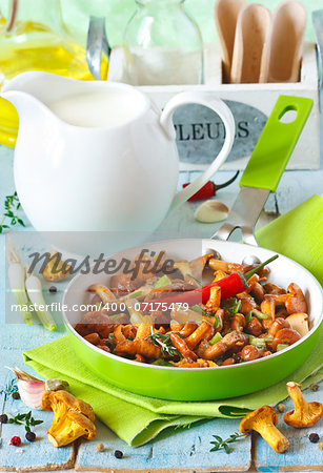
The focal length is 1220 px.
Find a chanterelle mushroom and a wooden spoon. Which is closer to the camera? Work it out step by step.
Chanterelle mushroom: at (68, 418), depth ≈ 77.0 cm
Wooden spoon: at (250, 44), depth ≈ 115.6 cm
Comparison: 77.0 < 115.6
Answer: chanterelle mushroom
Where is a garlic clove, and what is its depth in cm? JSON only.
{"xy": [35, 387], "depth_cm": 80.5}
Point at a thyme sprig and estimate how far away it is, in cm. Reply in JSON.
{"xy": [225, 443], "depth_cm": 76.4}
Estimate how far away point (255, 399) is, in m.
0.79
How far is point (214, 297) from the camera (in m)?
0.84
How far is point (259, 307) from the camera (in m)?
0.85
